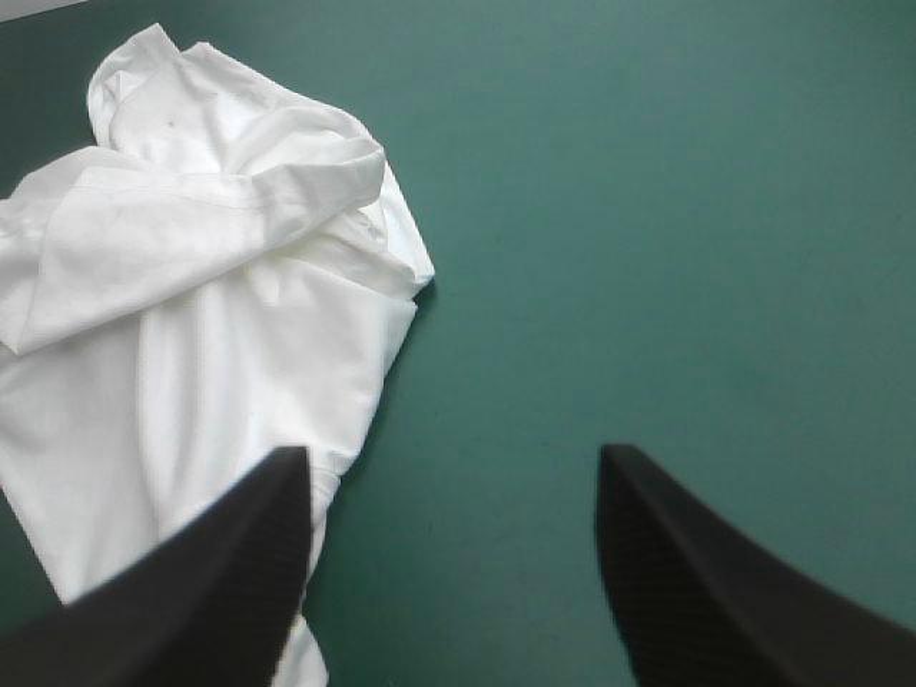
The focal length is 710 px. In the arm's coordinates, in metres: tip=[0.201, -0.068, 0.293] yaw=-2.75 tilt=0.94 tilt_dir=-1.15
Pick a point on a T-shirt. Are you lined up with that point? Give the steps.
T-shirt: pixel (216, 301)
Going straight down, the gripper lands at: (483, 666)
Gap right in the image: about -0.144 m
Gap up in the image: about 0.190 m
Image right, in the arm's axes = (cos(yaw), sin(yaw)) = (cos(-2.75), sin(-2.75)) = (-0.924, -0.382)
Image up, in the arm's axes = (-sin(yaw), cos(yaw)) = (0.382, -0.924)
Move = gap right * image right + gap up * image up = -0.144 * (-0.924, -0.382) + 0.190 * (0.382, -0.924) = (0.206, -0.121) m
New position = tip + move = (0.201, -0.068) + (0.206, -0.121) = (0.407, -0.189) m
Length of the move = sqrt(0.206^2 + (-0.121)^2) = 0.239 m
Lined up (within 0.02 m)? 0.239 >= 0.02, so no
